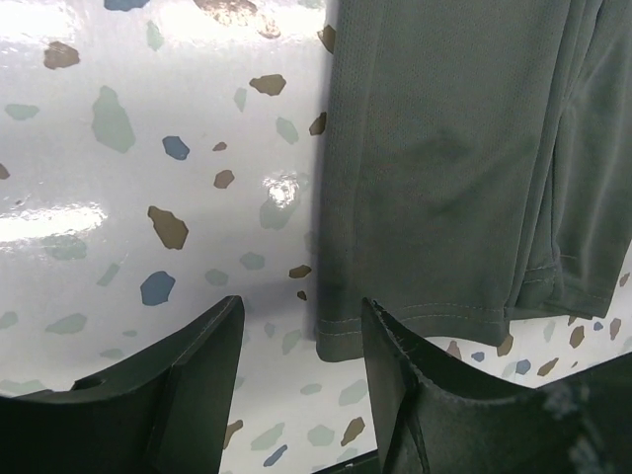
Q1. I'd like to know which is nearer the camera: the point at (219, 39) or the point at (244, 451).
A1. point at (219, 39)

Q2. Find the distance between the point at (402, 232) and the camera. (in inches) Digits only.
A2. 7.3

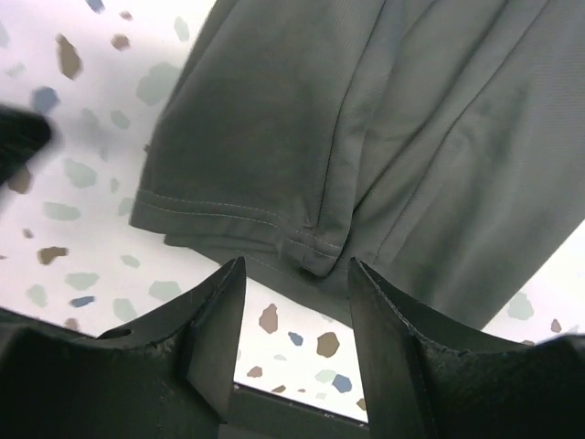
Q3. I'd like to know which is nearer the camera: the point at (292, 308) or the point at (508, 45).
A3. point at (508, 45)

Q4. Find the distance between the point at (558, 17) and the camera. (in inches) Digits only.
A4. 6.6

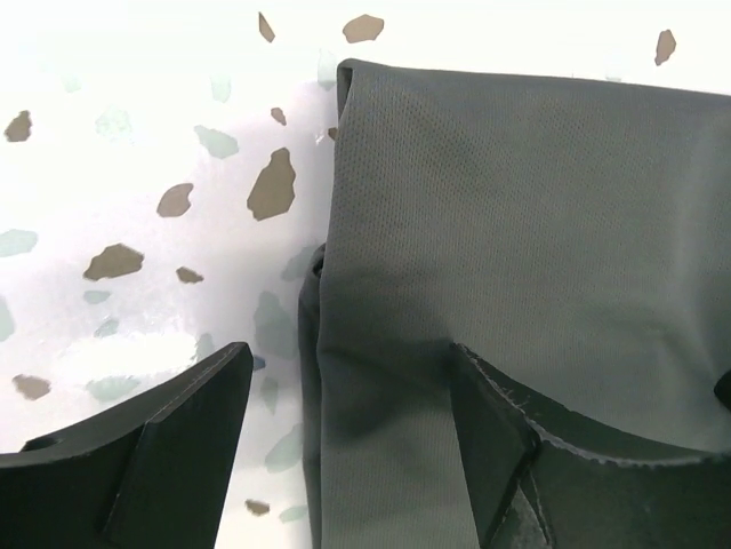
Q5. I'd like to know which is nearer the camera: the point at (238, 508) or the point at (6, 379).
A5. point at (6, 379)

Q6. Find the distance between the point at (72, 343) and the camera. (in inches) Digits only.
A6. 5.9

